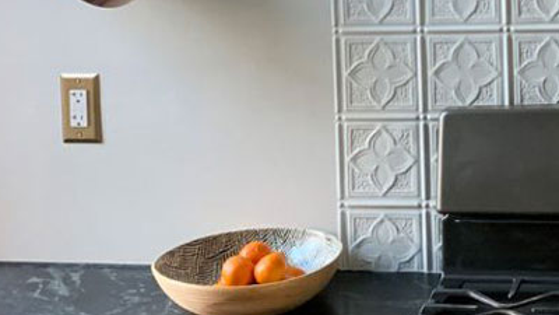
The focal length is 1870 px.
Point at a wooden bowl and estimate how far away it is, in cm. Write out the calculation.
Location: (246, 301)
Opposite edges: (158, 283), (338, 262)
Span in the image = sqrt((338 - 158)^2 + (283 - 262)^2) = 181 px
Real span ≈ 27.5 cm
Depth = focal length * real span / span in the image = 1870 * 27.5 / 181 = 284.1 cm
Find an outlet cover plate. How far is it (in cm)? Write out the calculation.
Location: (90, 109)
Opposite edges: (78, 74), (83, 142)
Span in the image = sqrt((83 - 78)^2 + (142 - 74)^2) = 68 px
Real span ≈ 10.9 cm
Depth = focal length * real span / span in the image = 1870 * 10.9 / 68 = 299.8 cm
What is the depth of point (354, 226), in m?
2.965
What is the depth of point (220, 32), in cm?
298.0
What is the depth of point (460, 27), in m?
2.902
